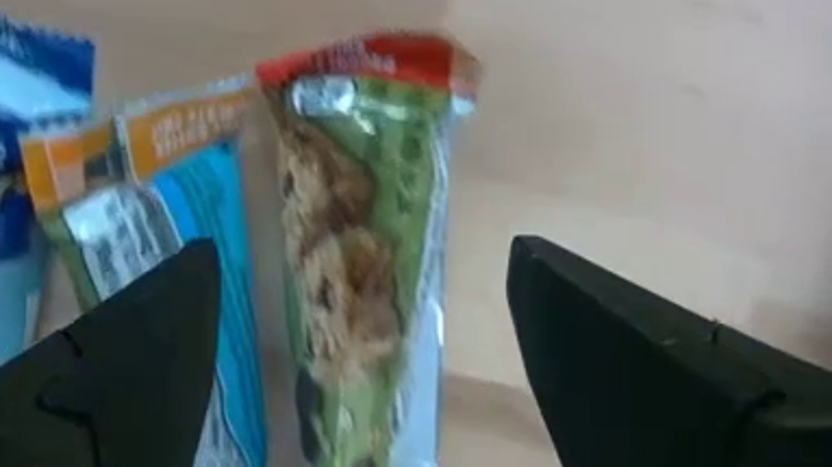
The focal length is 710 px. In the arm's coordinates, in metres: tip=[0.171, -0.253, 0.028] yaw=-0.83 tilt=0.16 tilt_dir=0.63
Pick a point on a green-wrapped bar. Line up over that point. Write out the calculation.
Green-wrapped bar: at (372, 181)
Going straight down, the gripper lands at: (372, 240)
Gap right in the image ~ 0.001 m
Gap up in the image ~ 0.010 m
Image right, in the arm's axes = (cos(yaw), sin(yaw)) = (cos(-0.83), sin(-0.83)) = (0.675, -0.738)
Image up, in the arm's axes = (-sin(yaw), cos(yaw)) = (0.738, 0.675)
Move = gap right * image right + gap up * image up = 0.001 * (0.675, -0.738) + 0.010 * (0.738, 0.675) = (0.008, 0.006) m
New position = tip + move = (0.171, -0.253) + (0.008, 0.006) = (0.179, -0.247) m
Distance to move = sqrt(0.008**2 + 0.006**2) = 0.010 m
Already lined up (within 0.02 m)? 0.010 < 0.02, so yes
